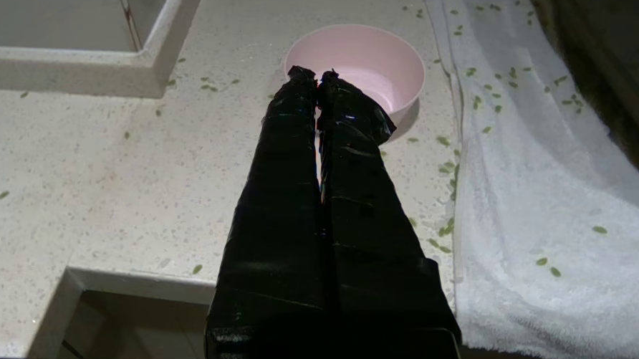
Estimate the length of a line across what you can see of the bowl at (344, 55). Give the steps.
True span ≈ 10.5 cm
Opposite edges: (303, 36), (420, 91)
Span in pixels = sqrt((420 - 303)^2 + (91 - 36)^2) = 129 px
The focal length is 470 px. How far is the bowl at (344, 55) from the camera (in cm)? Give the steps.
Distance = focal length * true span / span in pixels = 470 * 10.5 / 129 = 38.3 cm
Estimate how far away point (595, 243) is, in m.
0.308
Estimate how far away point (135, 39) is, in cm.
34.7
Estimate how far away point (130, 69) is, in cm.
35.6
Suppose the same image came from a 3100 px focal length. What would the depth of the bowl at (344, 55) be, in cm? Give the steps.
Distance = focal length * true span / span in pixels = 3100 * 10.5 / 129 = 252.3 cm
